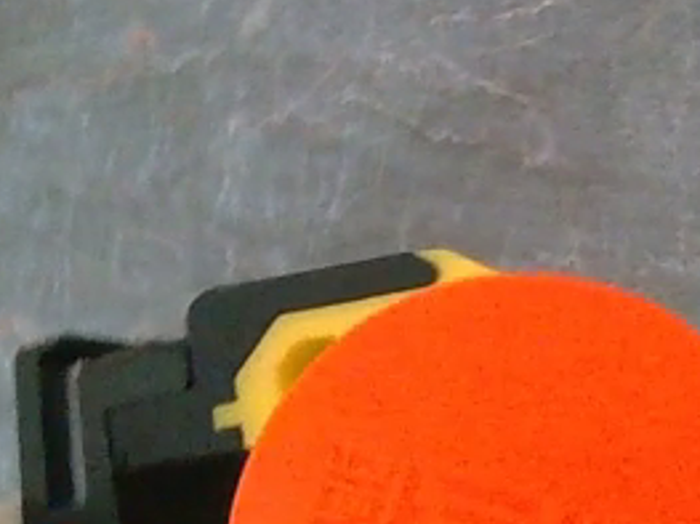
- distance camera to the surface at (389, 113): 39 cm
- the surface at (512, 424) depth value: 8 cm
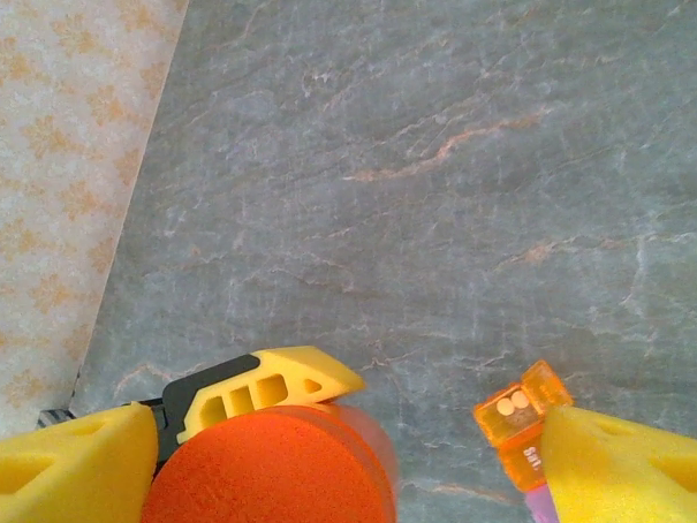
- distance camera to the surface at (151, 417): 9 cm
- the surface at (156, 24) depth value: 68 cm
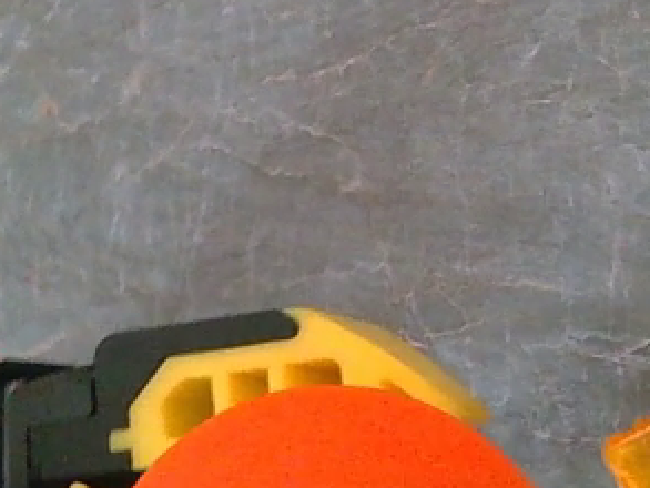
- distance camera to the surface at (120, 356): 16 cm
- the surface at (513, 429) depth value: 31 cm
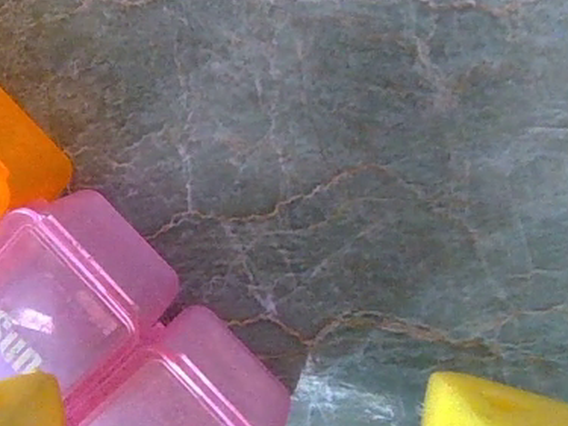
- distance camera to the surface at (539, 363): 10 cm
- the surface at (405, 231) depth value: 10 cm
